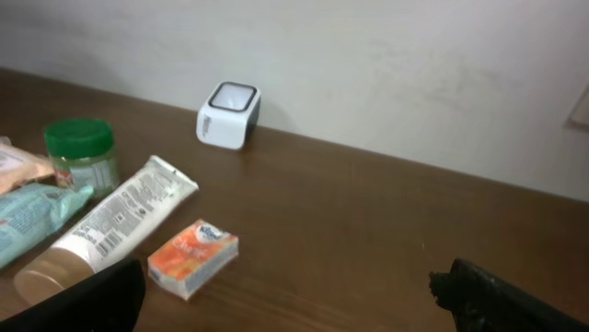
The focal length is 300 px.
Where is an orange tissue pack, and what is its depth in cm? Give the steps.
Location: (199, 250)
Edge pixels: (159, 285), (221, 230)
Span in the image = √((221 − 159)² + (285 − 230)²) = 83 px
True span ≈ 7.7 cm
Depth = focal length × true span ÷ span in the image = 300 × 7.7 ÷ 83 = 27.8 cm
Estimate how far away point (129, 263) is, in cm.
8.7
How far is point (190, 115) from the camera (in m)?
0.654
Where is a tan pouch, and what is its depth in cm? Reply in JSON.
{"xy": [25, 167], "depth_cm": 37.2}
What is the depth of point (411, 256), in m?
0.361
